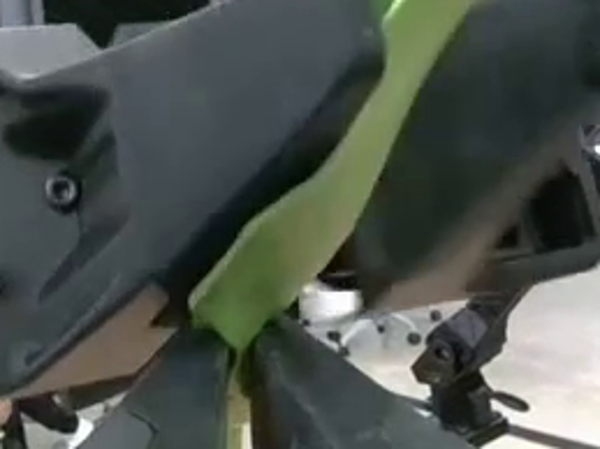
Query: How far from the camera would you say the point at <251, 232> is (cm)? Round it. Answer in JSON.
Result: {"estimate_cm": 10}
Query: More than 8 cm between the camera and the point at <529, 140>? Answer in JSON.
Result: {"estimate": true}
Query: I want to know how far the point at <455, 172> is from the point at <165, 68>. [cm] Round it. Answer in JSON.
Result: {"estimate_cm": 5}
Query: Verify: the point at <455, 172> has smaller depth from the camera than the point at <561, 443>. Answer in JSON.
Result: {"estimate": true}
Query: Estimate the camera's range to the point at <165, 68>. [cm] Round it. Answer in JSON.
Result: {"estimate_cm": 10}
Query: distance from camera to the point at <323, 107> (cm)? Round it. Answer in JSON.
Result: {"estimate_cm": 9}
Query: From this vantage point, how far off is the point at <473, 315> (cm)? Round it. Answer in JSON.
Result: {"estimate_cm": 93}
